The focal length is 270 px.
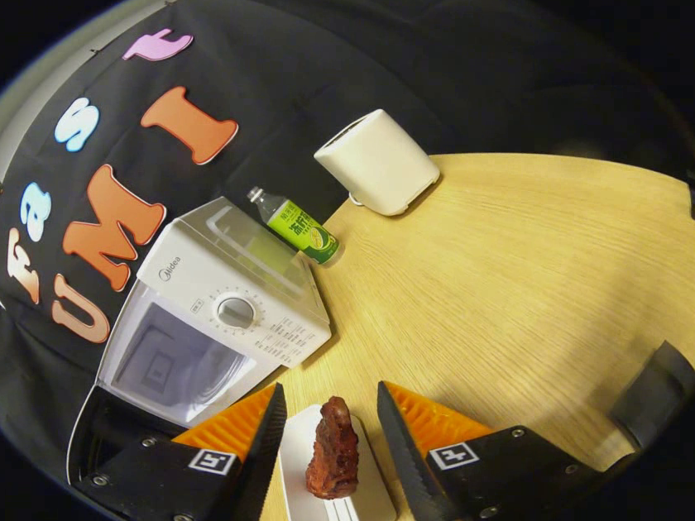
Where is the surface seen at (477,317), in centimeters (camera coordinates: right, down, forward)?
(10.8, 5.1, 19.4)

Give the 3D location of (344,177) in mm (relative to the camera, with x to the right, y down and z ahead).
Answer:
(-3, -148, 396)

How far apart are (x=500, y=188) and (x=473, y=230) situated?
7.8cm

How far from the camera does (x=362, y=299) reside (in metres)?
0.34

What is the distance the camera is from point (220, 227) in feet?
1.00

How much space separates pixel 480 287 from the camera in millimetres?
213

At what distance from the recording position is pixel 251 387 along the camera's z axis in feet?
1.16

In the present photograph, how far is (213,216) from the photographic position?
0.32m

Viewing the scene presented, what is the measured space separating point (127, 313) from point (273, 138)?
57.6 cm

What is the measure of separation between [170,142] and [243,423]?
0.76 meters

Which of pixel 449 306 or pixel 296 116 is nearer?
pixel 449 306

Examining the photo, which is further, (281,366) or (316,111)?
(316,111)

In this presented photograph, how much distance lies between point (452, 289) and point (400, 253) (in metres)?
0.12

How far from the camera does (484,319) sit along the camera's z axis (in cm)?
18.8

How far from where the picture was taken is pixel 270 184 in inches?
25.59

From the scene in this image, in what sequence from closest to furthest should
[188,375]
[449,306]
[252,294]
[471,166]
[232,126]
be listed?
1. [449,306]
2. [252,294]
3. [471,166]
4. [188,375]
5. [232,126]

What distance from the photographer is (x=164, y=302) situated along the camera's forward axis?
25.8cm

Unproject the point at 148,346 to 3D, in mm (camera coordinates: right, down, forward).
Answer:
(-438, 216, 433)

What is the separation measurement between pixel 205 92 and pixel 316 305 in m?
0.70

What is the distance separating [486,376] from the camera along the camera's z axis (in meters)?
0.15

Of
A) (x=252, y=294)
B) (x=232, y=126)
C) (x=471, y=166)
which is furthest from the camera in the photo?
(x=232, y=126)

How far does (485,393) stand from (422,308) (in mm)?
120

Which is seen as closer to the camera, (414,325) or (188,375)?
(414,325)
